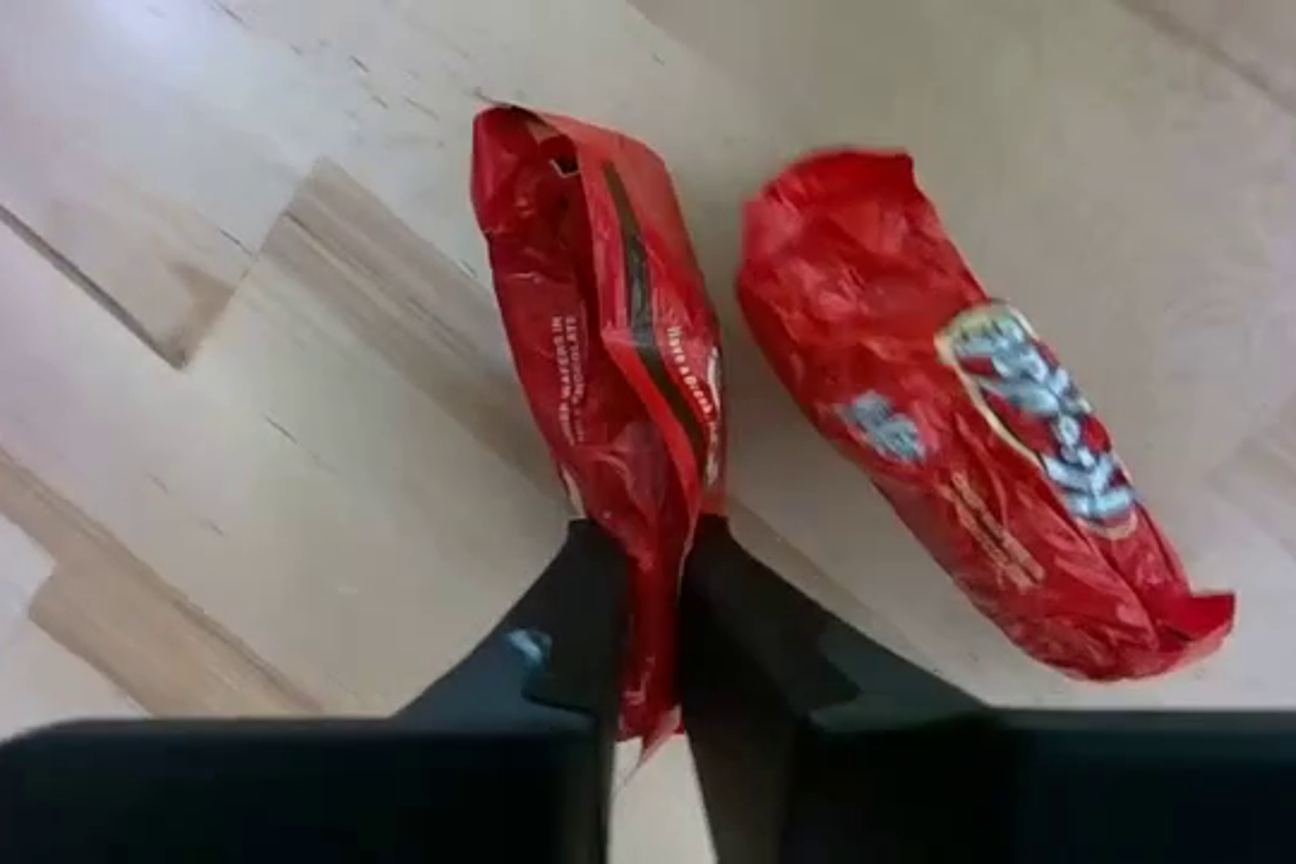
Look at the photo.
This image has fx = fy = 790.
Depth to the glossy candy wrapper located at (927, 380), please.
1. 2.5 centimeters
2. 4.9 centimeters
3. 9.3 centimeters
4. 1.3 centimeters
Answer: 3.
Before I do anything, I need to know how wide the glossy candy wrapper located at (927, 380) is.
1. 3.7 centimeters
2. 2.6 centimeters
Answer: 2.
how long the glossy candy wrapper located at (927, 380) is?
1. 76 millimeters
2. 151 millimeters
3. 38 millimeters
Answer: 1.
